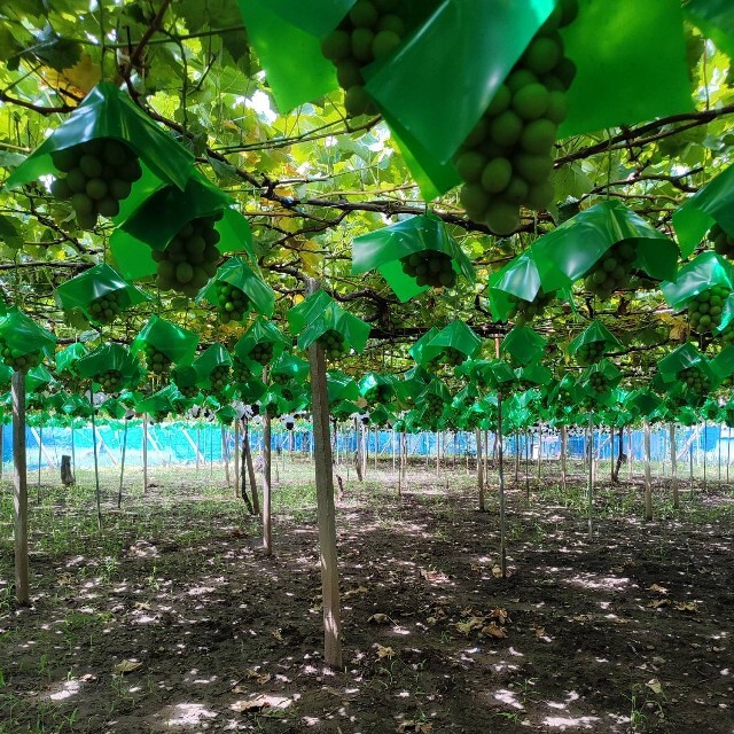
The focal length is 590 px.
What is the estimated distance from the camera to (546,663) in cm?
500

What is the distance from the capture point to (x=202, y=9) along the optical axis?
6.05 ft

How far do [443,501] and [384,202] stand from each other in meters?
12.4

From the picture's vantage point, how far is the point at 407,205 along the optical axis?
14.5 feet

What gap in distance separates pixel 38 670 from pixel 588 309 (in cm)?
637

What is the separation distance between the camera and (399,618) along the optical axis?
6.02 m

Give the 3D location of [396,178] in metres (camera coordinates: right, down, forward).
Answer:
(0.22, -1.45, 4.52)

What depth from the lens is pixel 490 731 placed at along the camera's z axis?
3.90 m

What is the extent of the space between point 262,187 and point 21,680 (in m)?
4.23

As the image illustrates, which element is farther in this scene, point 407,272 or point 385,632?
point 385,632

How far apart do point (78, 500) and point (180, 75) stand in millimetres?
15135

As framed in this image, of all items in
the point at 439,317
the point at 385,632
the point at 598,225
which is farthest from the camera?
the point at 439,317

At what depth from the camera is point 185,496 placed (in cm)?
1686

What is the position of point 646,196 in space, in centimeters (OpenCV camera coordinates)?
(175, -107, 370)

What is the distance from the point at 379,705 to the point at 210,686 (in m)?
1.33

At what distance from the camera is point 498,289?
2.40 m

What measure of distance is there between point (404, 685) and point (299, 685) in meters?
0.80

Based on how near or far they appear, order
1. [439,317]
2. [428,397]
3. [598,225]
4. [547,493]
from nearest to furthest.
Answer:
[598,225] < [439,317] < [428,397] < [547,493]

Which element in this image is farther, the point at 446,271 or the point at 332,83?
the point at 446,271

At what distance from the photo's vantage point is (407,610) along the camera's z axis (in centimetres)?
627

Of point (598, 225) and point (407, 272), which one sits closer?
point (598, 225)

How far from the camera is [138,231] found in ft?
3.87

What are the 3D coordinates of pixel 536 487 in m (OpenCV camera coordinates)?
(5.48, 3.92, 19.08)
